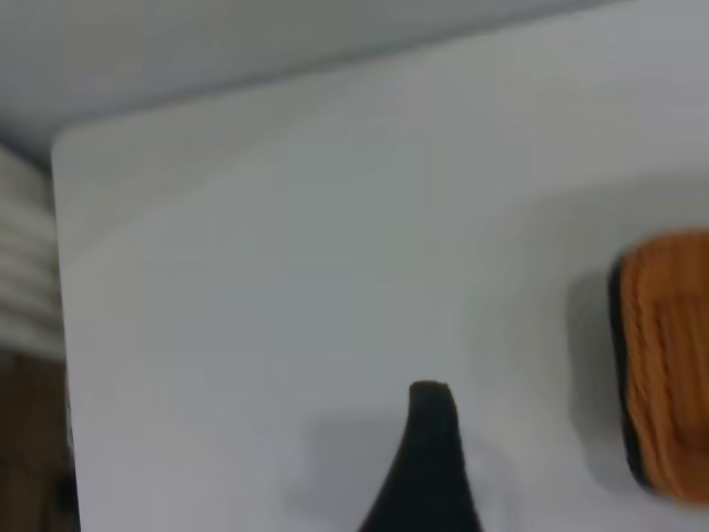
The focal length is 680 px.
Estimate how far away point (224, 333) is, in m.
0.65
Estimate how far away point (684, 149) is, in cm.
65.3
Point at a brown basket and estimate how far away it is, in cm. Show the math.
Location: (670, 378)
Edges: (658, 235), (658, 493)
Apparent size = 493 - 235 = 258 px
Real size: about 19.7 cm
Depth = focal length * real size / apparent size = 680 * 19.7 / 258 = 51.9 cm
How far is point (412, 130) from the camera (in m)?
0.69
